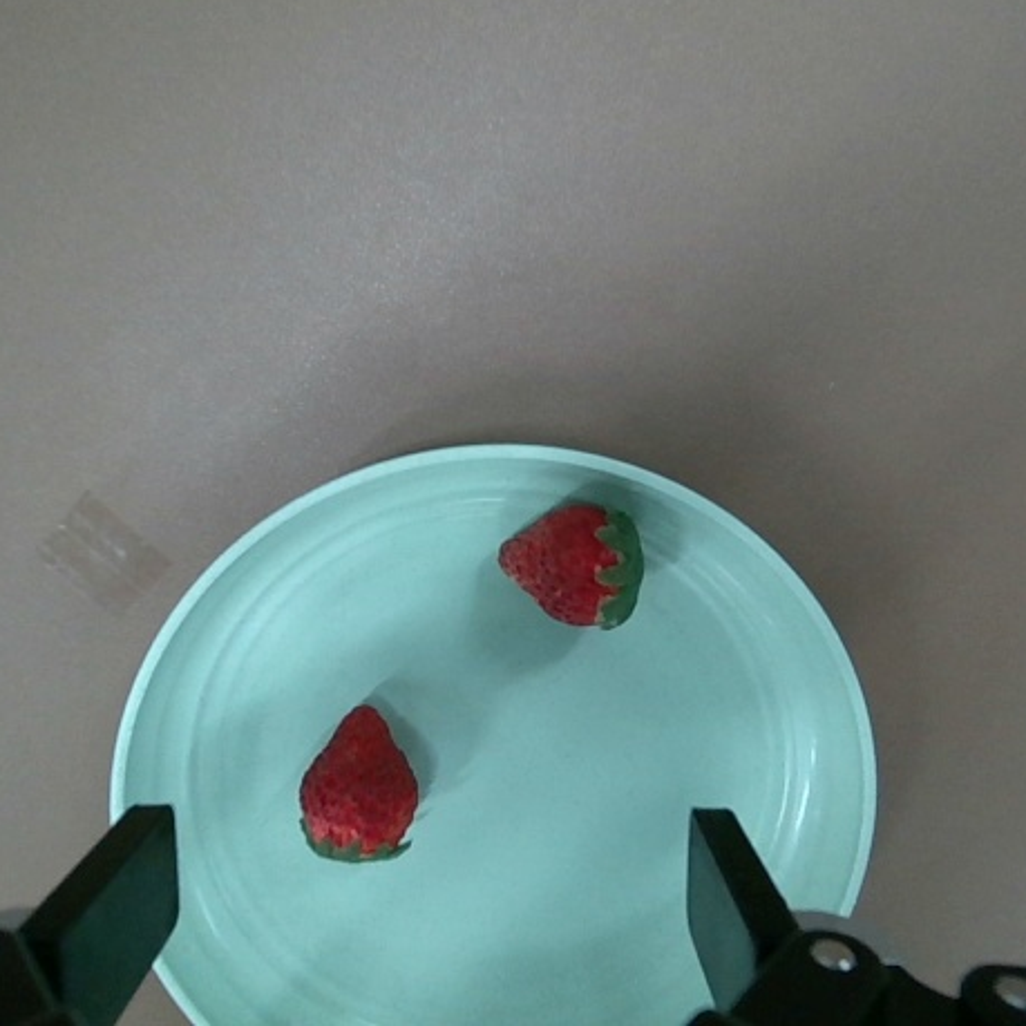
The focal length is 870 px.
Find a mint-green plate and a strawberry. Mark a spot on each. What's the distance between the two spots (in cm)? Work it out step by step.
Mint-green plate: at (564, 745), depth ≈ 24.0 cm
Strawberry: at (580, 557), depth ≈ 20.7 cm
Difference across the image ≈ 5.4 cm
Depth difference = 24.0 − 20.7 = 3.3 cm
Total distance = √(difference across the image² + depth difference²) = √(5.4² + 3.3²) = 6.3 cm
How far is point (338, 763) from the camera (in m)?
0.222
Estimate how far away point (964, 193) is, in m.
0.226
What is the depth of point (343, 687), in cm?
23.5
